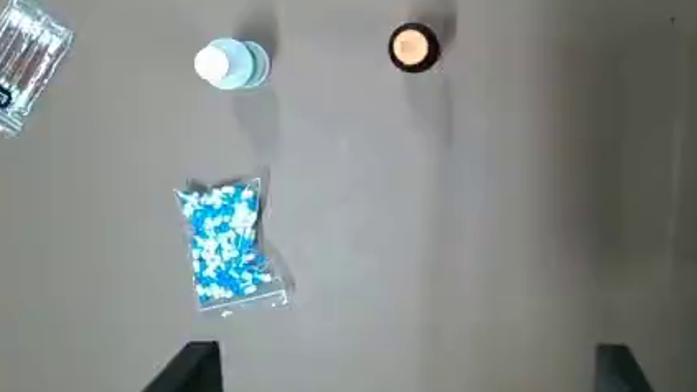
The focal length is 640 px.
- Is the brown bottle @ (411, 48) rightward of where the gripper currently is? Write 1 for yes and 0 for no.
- 0
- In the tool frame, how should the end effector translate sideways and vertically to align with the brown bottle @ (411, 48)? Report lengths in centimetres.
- It's 2.8 centimetres to the left and 8.4 centimetres up in the gripper's frame.
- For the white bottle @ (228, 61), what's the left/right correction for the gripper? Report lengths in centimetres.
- Looks like 18.5 centimetres to the left.
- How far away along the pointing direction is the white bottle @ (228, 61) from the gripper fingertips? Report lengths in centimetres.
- Approximately 40.1 centimetres.
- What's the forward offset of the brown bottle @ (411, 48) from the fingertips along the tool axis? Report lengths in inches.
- It's 15.6 inches.
